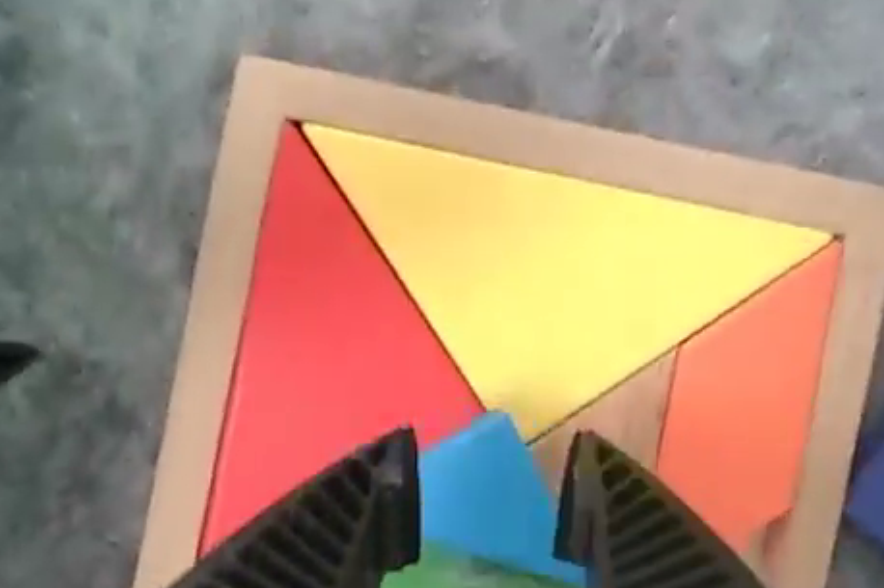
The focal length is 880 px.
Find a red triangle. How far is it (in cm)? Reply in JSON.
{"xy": [319, 359], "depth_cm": 16.0}
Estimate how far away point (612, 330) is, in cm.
15.9
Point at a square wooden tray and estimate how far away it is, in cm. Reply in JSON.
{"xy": [568, 133], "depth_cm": 15.9}
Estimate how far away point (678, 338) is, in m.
0.158
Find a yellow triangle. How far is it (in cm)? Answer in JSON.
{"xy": [568, 270], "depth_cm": 15.9}
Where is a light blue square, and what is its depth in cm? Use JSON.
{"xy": [500, 504], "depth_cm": 15.5}
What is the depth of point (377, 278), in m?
0.160
